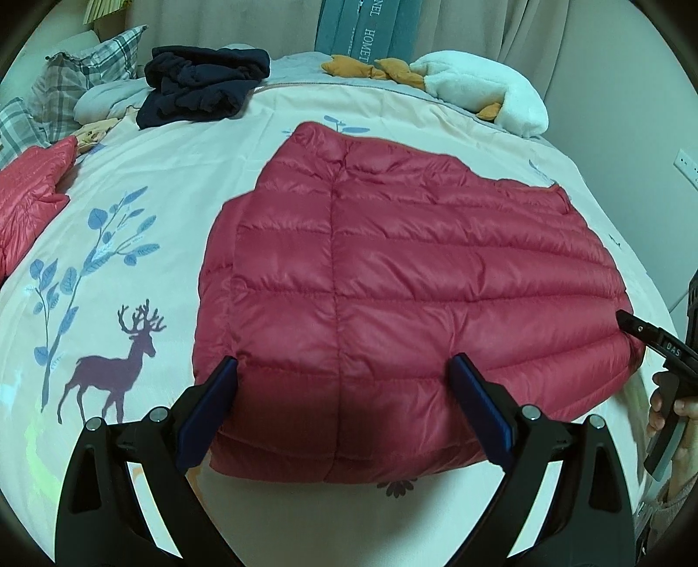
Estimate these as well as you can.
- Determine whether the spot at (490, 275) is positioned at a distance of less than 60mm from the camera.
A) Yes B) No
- B
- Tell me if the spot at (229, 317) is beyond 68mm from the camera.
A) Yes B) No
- A
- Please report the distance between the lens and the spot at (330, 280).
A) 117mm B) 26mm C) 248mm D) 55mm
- A
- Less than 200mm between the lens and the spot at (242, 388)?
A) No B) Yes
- B
